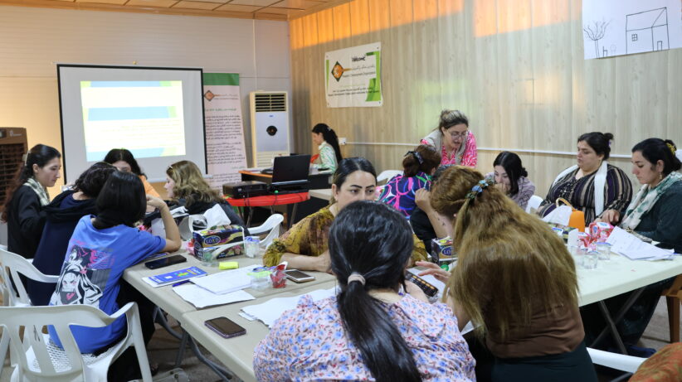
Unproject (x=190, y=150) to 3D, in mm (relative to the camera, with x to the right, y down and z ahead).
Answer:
(-2270, -613, 8602)

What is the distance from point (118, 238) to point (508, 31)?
4.53m

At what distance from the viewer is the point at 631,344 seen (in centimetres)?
335

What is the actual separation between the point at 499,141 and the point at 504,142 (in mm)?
70

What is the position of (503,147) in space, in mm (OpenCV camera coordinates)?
(1705, -462, 5996)

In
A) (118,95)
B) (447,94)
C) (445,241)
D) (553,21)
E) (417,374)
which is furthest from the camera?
(118,95)

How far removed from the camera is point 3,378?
3350 millimetres

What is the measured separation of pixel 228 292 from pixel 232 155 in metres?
6.94

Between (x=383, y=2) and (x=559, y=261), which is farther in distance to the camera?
(x=383, y=2)

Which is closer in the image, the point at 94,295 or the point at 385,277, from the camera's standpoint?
the point at 385,277

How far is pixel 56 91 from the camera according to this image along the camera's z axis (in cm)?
795

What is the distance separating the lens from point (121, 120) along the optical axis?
8.09m

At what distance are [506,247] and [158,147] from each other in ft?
24.5

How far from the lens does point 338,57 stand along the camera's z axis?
843 cm

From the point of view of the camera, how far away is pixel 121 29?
8.28 meters

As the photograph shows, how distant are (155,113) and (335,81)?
2.69 m

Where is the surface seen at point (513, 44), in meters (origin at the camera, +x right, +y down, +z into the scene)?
(1.74, -1.48, 5.77)

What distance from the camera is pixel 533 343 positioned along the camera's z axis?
1.72 metres

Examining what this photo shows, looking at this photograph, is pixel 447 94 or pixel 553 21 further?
pixel 447 94

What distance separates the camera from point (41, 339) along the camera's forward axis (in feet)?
7.16

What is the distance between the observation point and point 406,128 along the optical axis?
735 centimetres

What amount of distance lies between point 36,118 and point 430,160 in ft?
20.8

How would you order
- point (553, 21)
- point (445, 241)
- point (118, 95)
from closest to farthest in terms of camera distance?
point (445, 241) < point (553, 21) < point (118, 95)
